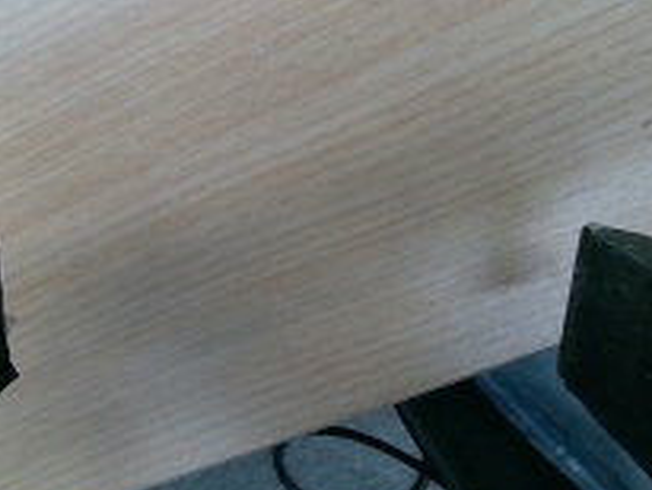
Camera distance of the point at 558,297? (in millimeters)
about 122 mm
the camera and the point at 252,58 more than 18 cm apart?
no
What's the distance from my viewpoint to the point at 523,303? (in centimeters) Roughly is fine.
about 12 cm
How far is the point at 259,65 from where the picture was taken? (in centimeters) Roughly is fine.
about 11 cm
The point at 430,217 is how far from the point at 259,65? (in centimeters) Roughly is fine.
about 4 cm
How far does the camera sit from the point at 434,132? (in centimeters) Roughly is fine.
about 11 cm
